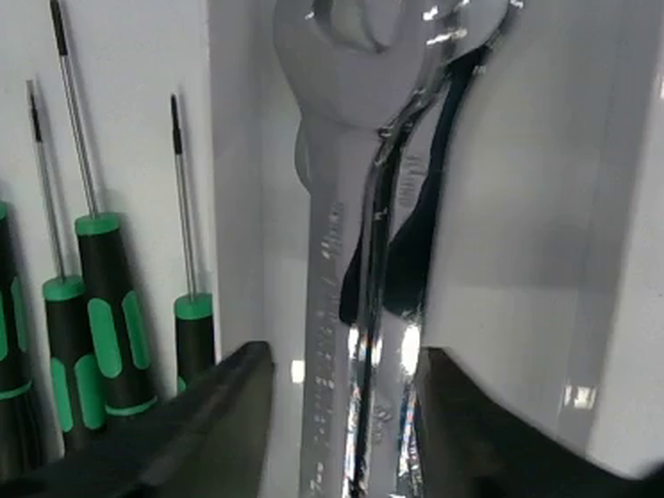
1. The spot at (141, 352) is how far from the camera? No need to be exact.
7 inches
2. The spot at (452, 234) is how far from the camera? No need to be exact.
6 inches
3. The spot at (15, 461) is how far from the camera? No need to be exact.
8 inches
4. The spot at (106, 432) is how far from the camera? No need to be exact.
7 inches
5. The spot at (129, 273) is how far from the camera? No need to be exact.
7 inches
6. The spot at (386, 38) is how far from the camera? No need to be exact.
6 inches
